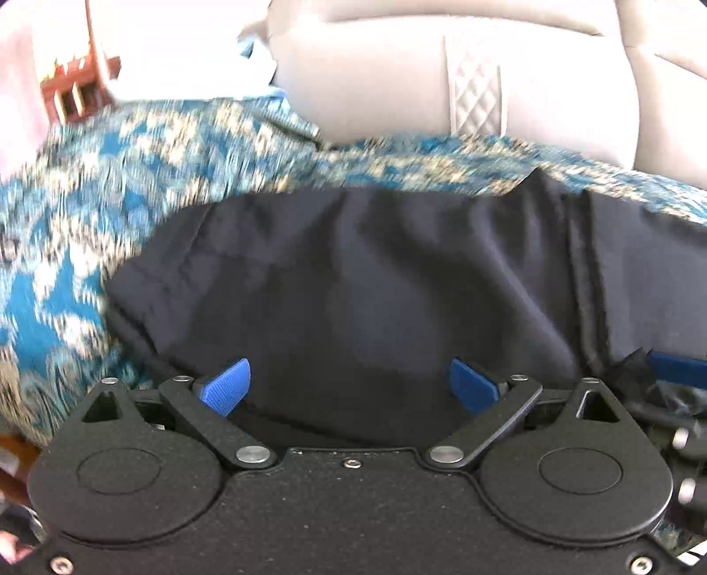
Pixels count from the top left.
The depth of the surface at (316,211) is 10.5 inches.
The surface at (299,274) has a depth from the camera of 9.1 inches.
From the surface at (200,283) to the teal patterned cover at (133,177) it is 6.4 inches.
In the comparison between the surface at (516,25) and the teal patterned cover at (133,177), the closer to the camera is the teal patterned cover at (133,177).
